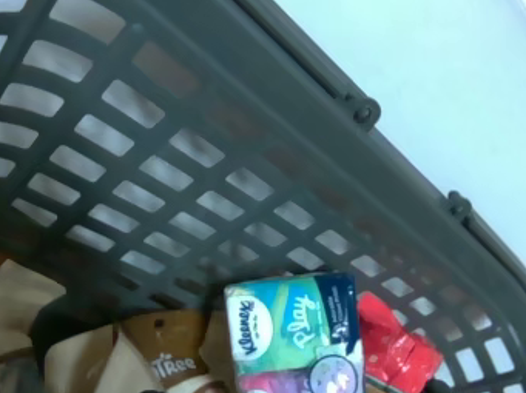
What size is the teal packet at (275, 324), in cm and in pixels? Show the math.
Actual span ≈ 7.3 cm
Endpoints: (230, 329), (357, 316)
Apparent span = sqrt((357 - 230)^2 + (329 - 316)^2) = 128 px
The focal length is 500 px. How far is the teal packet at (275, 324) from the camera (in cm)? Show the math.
Distance from the camera = focal length * actual span / apparent span = 500 * 7.3 / 128 = 28.5 cm
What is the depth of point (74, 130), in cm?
22.4
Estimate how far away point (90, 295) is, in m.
0.313
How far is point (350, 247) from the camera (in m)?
0.305
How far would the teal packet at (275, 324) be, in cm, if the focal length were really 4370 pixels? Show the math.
Distance from the camera = focal length * actual span / apparent span = 4370 * 7.3 / 128 = 249.2 cm
